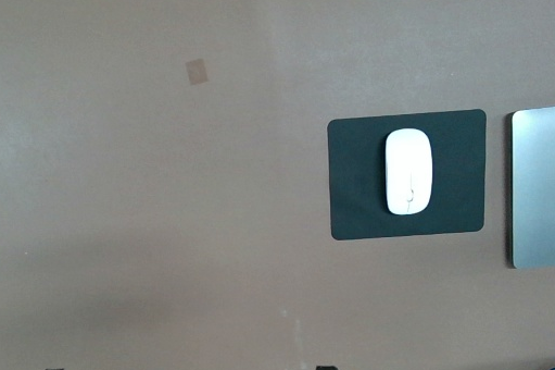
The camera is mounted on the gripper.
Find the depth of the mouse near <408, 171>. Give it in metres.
0.543 metres
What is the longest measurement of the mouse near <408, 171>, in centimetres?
11.0 centimetres
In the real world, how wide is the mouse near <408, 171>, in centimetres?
5.8 centimetres
